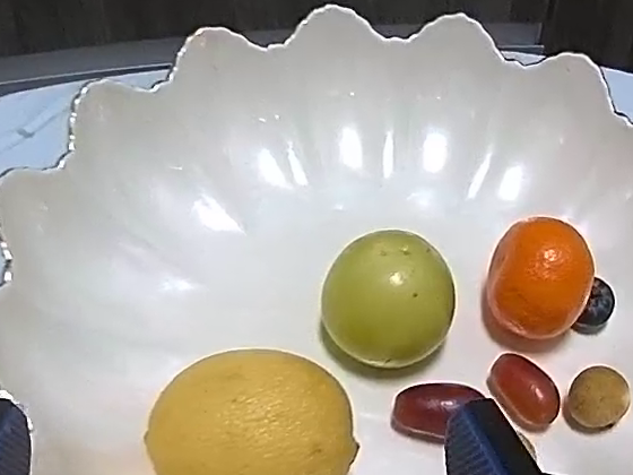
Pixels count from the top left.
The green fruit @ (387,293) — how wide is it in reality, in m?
It's about 0.047 meters across.
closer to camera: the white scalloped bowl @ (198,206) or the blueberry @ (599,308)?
The blueberry is closer to the camera.
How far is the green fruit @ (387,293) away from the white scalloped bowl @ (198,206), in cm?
Around 10.4 centimeters.
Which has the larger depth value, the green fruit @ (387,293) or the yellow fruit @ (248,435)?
The green fruit is farther.
